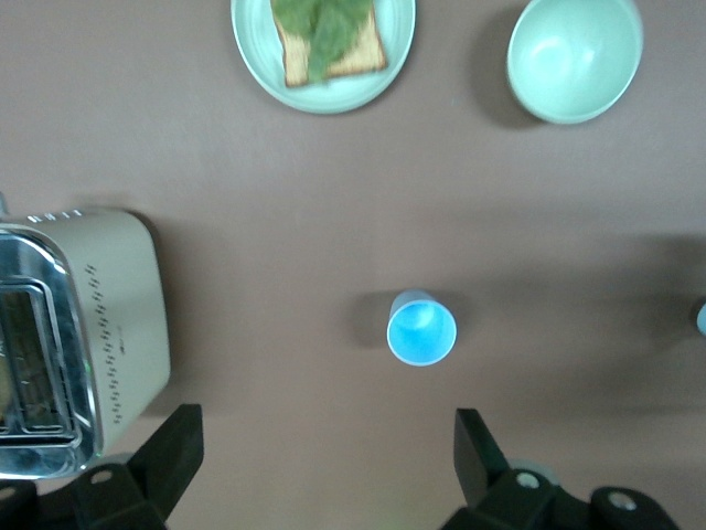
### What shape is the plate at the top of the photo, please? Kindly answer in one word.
Round

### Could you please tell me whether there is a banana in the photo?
No, there is no banana in the photo.

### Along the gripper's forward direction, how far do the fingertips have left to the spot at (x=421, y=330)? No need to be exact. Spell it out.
thirty-nine centimetres

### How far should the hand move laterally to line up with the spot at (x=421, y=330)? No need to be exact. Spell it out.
nine centimetres to the right

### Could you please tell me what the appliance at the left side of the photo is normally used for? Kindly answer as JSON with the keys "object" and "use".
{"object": "toaster", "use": "toasting slices of bread"}

